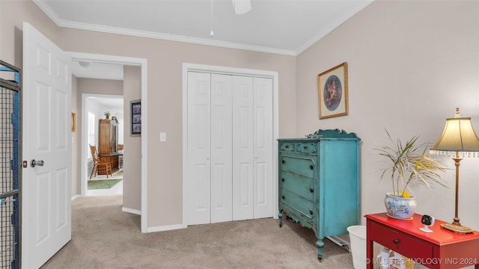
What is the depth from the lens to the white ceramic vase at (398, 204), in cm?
164.1
